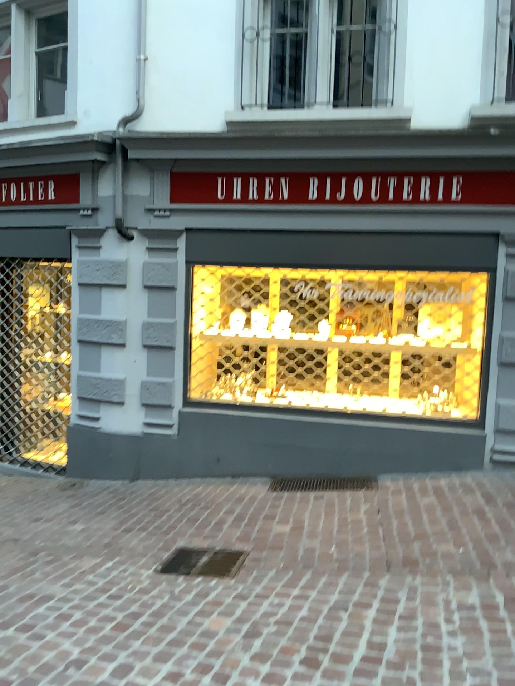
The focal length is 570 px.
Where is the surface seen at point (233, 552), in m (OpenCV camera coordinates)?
(-0.14, 1.35, 3.56)

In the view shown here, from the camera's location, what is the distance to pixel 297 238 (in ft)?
16.1

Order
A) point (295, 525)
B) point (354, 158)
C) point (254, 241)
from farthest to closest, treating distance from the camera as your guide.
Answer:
point (254, 241)
point (354, 158)
point (295, 525)

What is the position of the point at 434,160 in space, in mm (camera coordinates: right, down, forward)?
(1393, -1367, 4469)

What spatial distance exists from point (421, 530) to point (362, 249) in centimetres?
230

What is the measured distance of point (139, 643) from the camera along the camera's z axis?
2.51 m

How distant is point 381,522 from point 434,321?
1815 mm

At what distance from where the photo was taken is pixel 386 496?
420 cm

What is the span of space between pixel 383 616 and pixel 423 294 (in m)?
2.79

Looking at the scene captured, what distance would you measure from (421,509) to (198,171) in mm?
3259

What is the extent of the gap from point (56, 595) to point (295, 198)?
3419 mm

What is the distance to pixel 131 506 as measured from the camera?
443 cm

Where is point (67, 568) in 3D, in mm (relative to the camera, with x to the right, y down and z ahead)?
(-1136, 1397, 3430)

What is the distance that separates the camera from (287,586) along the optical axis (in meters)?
3.06

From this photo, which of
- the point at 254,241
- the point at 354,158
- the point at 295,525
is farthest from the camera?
the point at 254,241

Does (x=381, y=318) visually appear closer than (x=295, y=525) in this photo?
No

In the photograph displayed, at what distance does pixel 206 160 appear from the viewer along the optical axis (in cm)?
485

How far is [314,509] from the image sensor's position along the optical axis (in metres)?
4.11

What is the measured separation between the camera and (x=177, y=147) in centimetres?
485

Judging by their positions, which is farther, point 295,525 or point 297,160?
point 297,160

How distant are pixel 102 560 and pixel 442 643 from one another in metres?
2.05

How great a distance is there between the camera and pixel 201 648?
2443 millimetres
